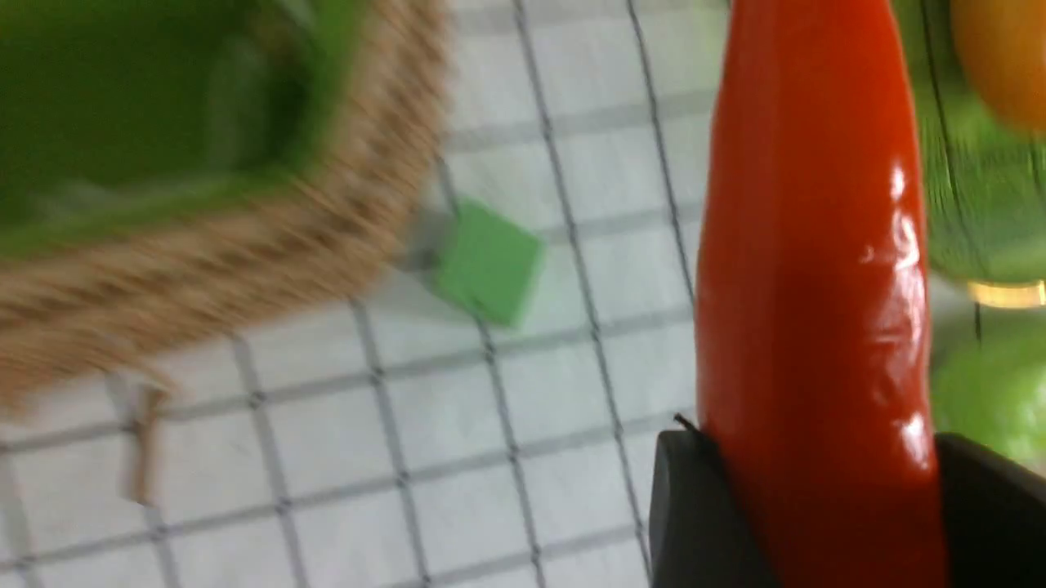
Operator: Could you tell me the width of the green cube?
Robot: Roughly 37 mm
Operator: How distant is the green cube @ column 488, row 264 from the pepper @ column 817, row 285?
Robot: Roughly 199 mm
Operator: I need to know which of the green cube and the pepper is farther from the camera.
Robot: The green cube
